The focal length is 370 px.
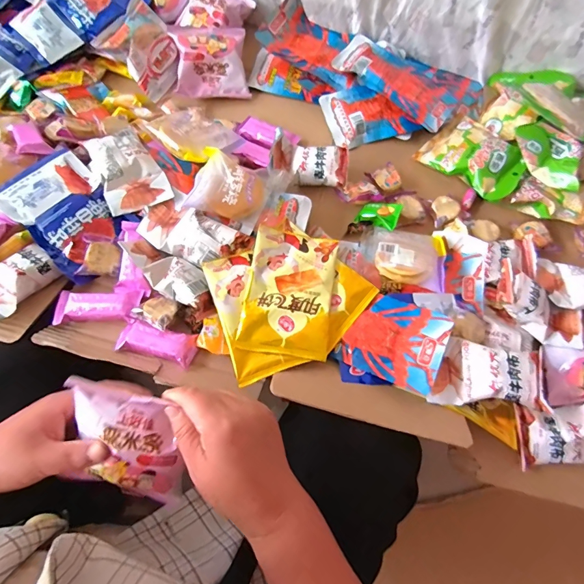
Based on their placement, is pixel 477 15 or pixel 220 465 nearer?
pixel 220 465

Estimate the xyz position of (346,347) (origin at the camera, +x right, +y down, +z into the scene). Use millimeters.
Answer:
(64, 66, 435)

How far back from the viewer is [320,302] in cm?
43.7

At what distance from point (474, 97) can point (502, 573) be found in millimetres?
923

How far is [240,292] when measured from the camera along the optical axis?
1.431 feet

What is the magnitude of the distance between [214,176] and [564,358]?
483mm

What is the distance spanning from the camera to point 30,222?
1.546 feet

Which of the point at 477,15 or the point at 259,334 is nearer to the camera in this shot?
the point at 259,334

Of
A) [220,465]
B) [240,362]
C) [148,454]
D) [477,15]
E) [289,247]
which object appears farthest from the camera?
[477,15]

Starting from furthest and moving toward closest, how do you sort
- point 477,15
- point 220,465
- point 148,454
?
point 477,15 > point 148,454 > point 220,465

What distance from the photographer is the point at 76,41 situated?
56.9cm

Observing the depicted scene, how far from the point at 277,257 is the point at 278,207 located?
77 millimetres

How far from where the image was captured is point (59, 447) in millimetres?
307

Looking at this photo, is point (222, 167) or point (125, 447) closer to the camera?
point (125, 447)

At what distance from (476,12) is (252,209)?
1.500ft

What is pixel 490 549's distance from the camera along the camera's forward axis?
0.77m

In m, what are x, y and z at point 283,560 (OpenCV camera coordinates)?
(-0.006, 0.212, 0.291)

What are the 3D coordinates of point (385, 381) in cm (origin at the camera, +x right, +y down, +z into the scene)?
(10.7, 10.2, 41.9)

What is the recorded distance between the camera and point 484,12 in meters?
0.54

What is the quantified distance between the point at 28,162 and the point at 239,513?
0.52m

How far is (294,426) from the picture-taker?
0.43 meters

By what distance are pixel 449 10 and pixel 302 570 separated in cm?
73.8

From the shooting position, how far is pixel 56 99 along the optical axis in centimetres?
57.7
